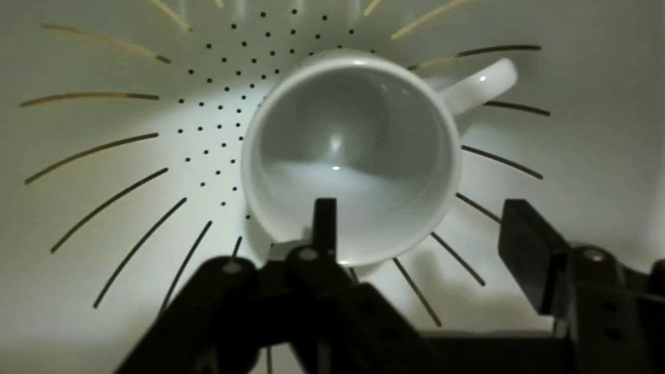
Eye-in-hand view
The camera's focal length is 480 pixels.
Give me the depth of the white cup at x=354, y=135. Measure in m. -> 0.261 metres
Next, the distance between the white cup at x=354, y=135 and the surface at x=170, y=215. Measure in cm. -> 10.9 centimetres
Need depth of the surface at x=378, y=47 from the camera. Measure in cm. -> 26.5 centimetres
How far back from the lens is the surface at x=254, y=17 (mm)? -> 247 millimetres
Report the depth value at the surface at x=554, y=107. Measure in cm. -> 20.5 centimetres
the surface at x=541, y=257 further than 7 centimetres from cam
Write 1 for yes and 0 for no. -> 1
